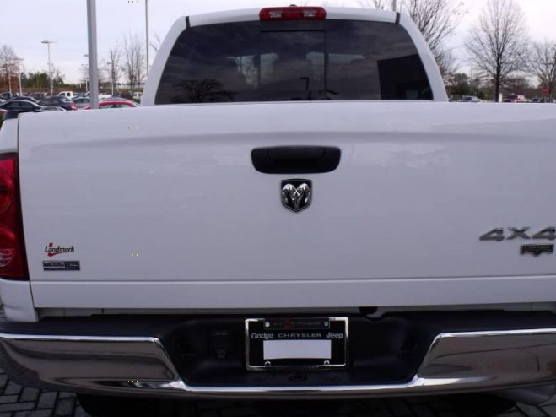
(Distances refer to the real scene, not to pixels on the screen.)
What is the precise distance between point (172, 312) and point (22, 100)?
4554 cm

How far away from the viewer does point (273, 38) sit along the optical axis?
12.5 feet

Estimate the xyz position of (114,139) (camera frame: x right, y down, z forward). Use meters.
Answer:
(-0.58, -0.24, 2.18)

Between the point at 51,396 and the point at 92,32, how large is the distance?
39.8 ft

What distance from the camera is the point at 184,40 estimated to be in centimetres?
401

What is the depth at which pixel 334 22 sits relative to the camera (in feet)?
12.8

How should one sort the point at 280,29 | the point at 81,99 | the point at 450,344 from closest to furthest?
the point at 450,344 < the point at 280,29 < the point at 81,99

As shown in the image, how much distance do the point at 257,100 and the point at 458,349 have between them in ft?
7.11

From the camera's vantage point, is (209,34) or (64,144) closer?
(64,144)

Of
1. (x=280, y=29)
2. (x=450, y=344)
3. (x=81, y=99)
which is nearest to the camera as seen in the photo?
(x=450, y=344)

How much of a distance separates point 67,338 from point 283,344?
0.77 metres

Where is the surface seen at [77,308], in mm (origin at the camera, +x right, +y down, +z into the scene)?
(-740, 369, 2288)

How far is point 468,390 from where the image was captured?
7.12ft

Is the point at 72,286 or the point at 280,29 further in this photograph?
the point at 280,29

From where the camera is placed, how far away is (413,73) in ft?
13.3

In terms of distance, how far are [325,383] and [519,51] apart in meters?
40.4

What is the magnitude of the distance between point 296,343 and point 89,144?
3.38 feet

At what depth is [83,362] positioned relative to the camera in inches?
87.2

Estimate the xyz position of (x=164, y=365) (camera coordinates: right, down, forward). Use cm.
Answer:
(-40, 56, 219)

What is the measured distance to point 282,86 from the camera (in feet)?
12.5

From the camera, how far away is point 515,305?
2243 millimetres

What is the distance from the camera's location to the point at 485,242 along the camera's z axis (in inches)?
85.1
